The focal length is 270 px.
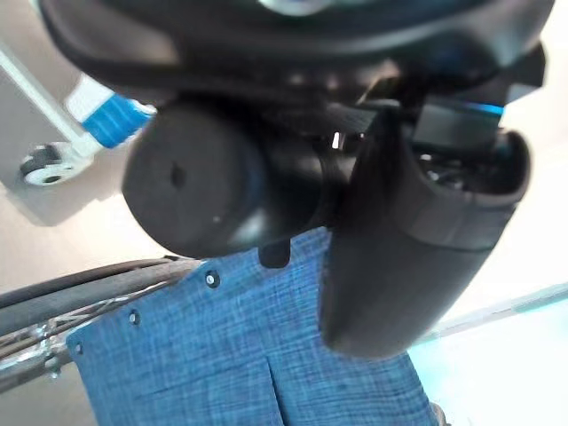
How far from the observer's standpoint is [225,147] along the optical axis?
4.8 centimetres

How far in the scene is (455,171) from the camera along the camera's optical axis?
0.168ft

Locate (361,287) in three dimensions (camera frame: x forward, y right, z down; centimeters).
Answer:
(7.0, 1.7, 1.7)

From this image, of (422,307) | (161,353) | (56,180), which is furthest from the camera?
(56,180)

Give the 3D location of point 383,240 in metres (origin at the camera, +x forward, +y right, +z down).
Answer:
(0.059, 0.019, 0.004)

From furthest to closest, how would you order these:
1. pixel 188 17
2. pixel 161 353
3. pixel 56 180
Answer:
pixel 56 180 > pixel 161 353 > pixel 188 17

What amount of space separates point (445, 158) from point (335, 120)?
0.029 meters

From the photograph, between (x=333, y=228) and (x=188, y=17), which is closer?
(x=188, y=17)

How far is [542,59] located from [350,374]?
143 mm

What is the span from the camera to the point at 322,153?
2.99 inches

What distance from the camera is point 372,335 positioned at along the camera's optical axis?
0.076 metres

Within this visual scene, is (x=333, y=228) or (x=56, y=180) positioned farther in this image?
(x=56, y=180)

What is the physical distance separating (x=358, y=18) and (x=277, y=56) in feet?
0.042

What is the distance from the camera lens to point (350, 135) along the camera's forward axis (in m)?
0.084

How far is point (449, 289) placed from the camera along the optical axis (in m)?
0.062

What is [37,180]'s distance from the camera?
1.752 ft

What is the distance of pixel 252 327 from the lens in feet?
0.510

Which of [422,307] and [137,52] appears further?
[422,307]

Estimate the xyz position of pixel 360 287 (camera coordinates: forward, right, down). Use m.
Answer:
(0.070, 0.017, 0.017)

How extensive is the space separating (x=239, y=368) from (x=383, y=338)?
4.40 inches

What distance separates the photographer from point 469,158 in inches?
2.06

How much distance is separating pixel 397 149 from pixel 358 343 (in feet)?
0.191
